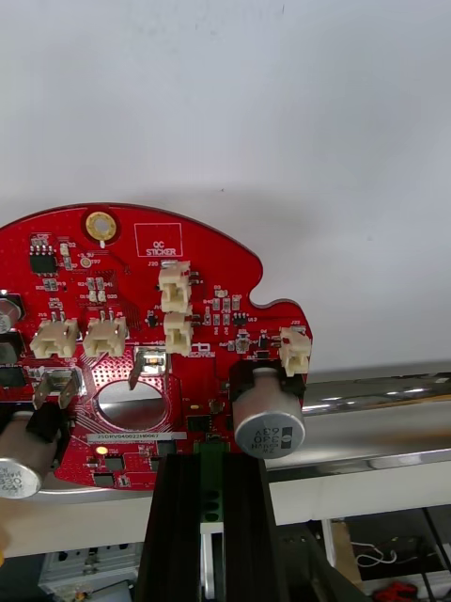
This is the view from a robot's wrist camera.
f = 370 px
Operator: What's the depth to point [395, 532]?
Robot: ~179.9 centimetres
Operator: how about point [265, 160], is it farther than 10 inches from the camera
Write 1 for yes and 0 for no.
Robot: 0
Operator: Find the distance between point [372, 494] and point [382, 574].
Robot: ~245.0 centimetres
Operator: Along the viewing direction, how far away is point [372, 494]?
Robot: ~24.0 centimetres
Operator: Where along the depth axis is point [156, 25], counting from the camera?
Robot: ~9.2 centimetres
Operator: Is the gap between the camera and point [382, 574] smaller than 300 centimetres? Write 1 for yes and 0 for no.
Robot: 1
